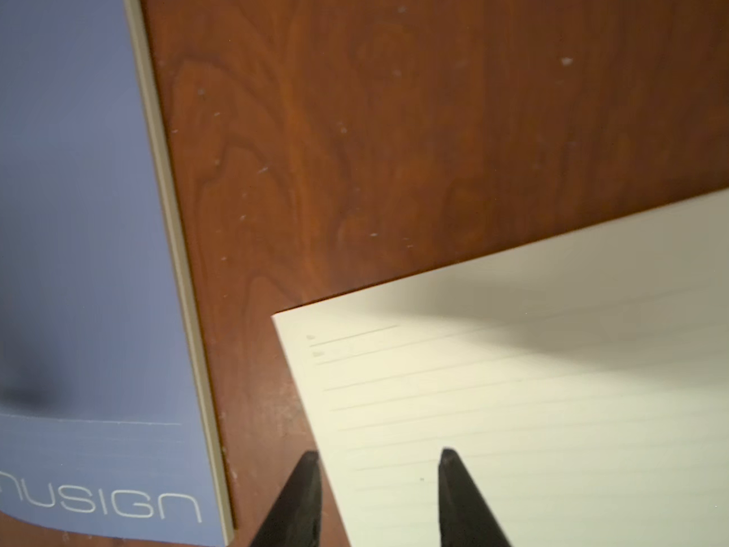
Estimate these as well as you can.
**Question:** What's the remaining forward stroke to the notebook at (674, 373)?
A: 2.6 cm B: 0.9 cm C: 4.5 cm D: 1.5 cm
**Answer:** A

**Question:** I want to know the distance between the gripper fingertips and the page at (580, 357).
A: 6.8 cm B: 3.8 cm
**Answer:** A

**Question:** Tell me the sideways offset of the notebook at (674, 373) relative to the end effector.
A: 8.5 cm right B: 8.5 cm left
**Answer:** A

